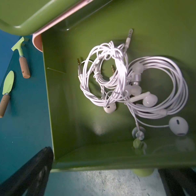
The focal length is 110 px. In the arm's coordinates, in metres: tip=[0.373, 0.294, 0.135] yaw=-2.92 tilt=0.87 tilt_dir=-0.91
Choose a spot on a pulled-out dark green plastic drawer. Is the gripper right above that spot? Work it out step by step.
Pulled-out dark green plastic drawer: pixel (63, 101)
Spot straight below the gripper: (132, 142)
Gap right in the picture ≈ -0.071 m
Gap up in the picture ≈ 0.056 m
Picture right, in the arm's axes = (cos(yaw), sin(yaw)) = (cos(-2.92), sin(-2.92)) = (-0.976, -0.220)
Picture up, in the arm's axes = (-sin(yaw), cos(yaw)) = (0.220, -0.976)
Move = gap right · picture right + gap up · picture up = -0.071 · (-0.976, -0.220) + 0.056 · (0.220, -0.976) = (0.082, -0.039) m
Target = tip + move = (0.373, 0.294) + (0.082, -0.039) = (0.455, 0.255) m
Length of the move = √(0.082² + (-0.039)²) = 0.091 m
Lined up (within 0.02 m)? 0.091 ≥ 0.02, so no
